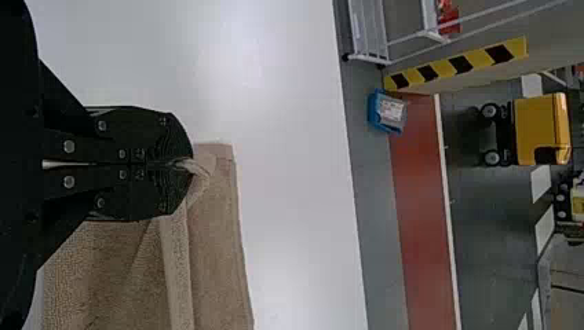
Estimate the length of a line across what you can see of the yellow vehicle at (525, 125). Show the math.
Real size ≈ 70.4 cm
Opposite edges: (523, 99), (528, 165)
Size in pixels = √((528 − 523)² + (165 − 99)²) = 66 px
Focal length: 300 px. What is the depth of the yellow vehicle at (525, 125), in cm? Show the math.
Distance from the camera = focal length × real size / size in pixels = 300 × 70.4 / 66 = 320.0 cm
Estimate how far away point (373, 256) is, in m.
1.880
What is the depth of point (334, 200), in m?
0.446
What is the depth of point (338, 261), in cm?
44.3
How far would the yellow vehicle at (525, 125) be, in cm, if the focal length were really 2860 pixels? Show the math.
Distance from the camera = focal length × real size / size in pixels = 2860 × 70.4 / 66 = 3050.7 cm
